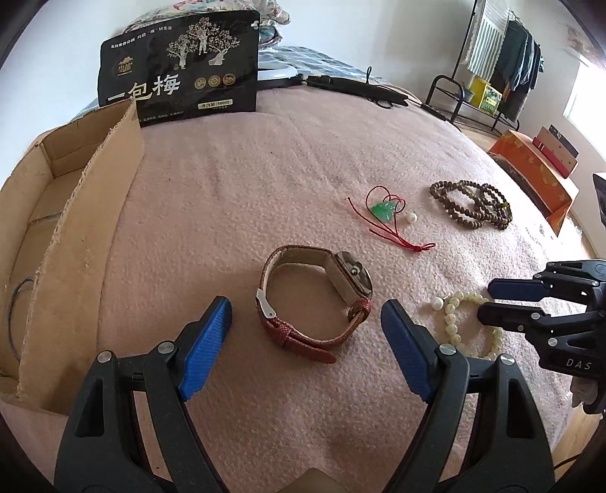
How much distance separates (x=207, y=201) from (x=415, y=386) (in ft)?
0.563

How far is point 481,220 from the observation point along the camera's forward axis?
19.3 centimetres

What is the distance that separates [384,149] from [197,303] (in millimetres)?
248

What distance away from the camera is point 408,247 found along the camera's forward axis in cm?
16.0

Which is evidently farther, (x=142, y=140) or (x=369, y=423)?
(x=142, y=140)

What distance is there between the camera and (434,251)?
0.162 metres

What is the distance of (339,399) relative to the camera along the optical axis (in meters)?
0.095

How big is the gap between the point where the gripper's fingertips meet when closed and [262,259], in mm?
35

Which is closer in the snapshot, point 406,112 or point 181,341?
point 181,341

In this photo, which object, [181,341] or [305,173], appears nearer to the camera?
[181,341]

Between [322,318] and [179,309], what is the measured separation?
80 millimetres

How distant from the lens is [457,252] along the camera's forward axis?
165mm

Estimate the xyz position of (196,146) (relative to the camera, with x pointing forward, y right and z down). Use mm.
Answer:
(212, -112, -96)

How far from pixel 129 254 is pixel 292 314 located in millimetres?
117

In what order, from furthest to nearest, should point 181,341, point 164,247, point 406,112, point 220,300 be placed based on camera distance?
point 406,112
point 164,247
point 220,300
point 181,341

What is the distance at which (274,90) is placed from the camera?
35.3cm

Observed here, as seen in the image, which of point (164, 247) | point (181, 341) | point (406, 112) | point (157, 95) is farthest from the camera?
point (406, 112)

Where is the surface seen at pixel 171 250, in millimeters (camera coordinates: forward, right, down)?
(135, -86, 7)

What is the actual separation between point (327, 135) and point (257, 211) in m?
0.147

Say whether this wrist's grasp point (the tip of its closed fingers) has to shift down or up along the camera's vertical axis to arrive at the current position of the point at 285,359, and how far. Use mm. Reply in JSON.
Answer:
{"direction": "down", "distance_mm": 25}

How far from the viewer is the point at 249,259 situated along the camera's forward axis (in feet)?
0.457

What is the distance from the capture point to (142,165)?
18.6 cm

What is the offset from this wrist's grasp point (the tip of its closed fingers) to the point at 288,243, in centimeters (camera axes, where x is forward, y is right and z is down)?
(1.9, -1.0, -3.2)

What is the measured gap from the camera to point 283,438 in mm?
80

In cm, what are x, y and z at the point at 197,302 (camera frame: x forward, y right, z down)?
(11.8, -5.9, 3.5)

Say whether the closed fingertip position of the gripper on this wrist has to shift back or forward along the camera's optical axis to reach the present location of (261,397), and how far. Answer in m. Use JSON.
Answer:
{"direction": "back", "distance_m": 0.038}

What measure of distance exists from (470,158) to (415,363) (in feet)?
1.248
